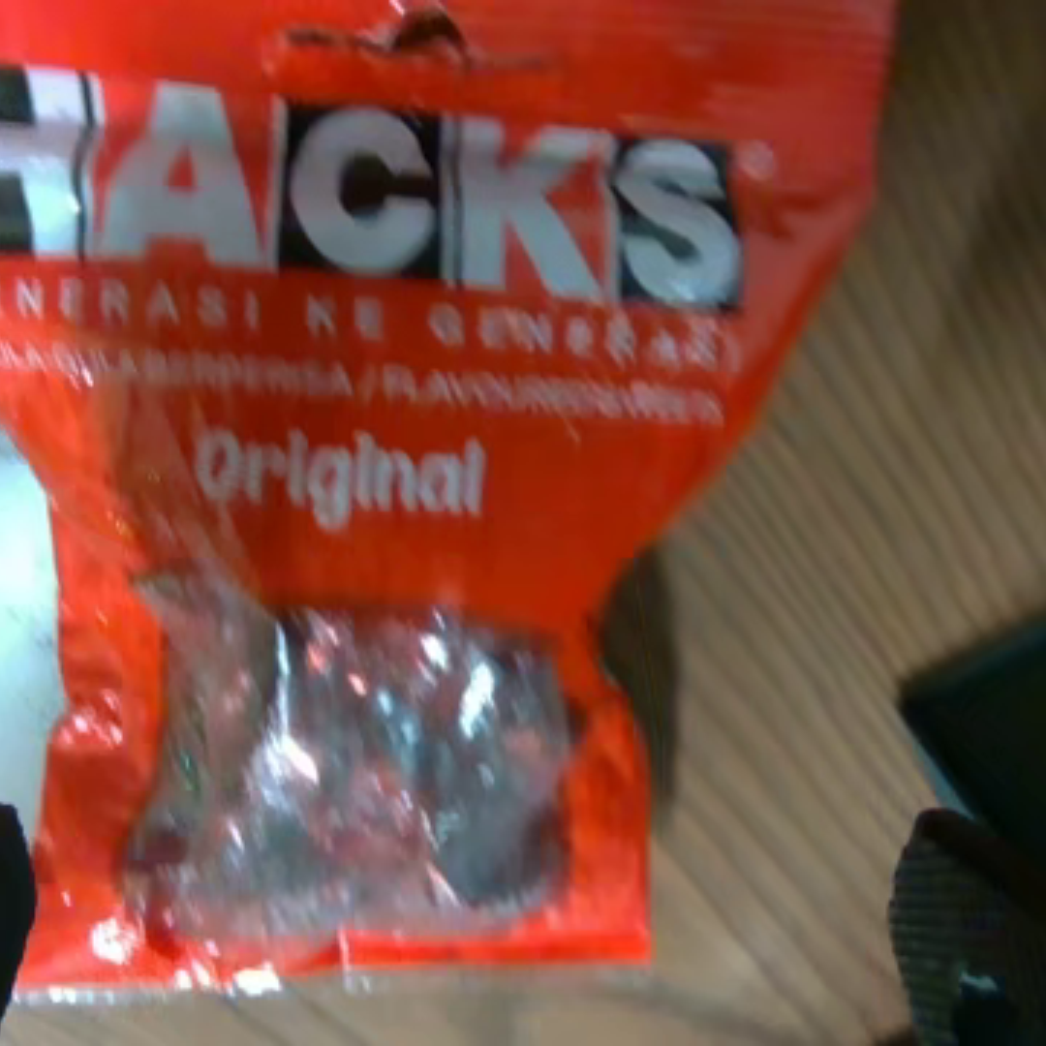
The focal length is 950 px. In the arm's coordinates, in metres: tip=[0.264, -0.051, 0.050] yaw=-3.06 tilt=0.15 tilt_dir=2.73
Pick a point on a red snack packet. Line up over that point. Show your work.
Red snack packet: pixel (373, 265)
Spot straight below the gripper: (423, 712)
Error right in the image ≈ -0.004 m
Error up in the image ≈ 0.051 m
Image right, in the arm's axes = (cos(yaw), sin(yaw)) = (cos(-3.06), sin(-3.06)) = (-0.997, -0.082)
Image up, in the arm's axes = (-sin(yaw), cos(yaw)) = (0.082, -0.997)
Move = error right × image right + error up × image up = -0.004 × (-0.997, -0.082) + 0.051 × (0.082, -0.997) = (0.008, -0.051) m
Goal = tip + move = (0.264, -0.051) + (0.008, -0.051) = (0.272, -0.102) m
Length of the move = √(0.008² + (-0.051)²) = 0.052 m
Lined up already (within 0.02 m)? 0.052 ≥ 0.02, so no
